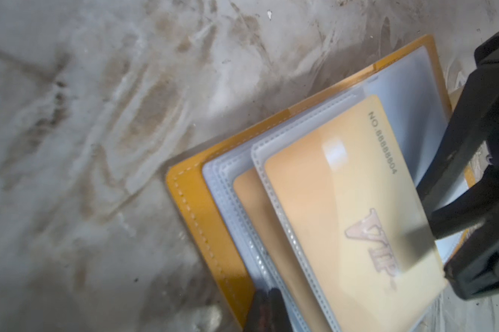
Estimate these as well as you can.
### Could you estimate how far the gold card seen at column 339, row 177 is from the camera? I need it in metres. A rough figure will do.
0.09

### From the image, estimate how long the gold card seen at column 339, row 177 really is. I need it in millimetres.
85

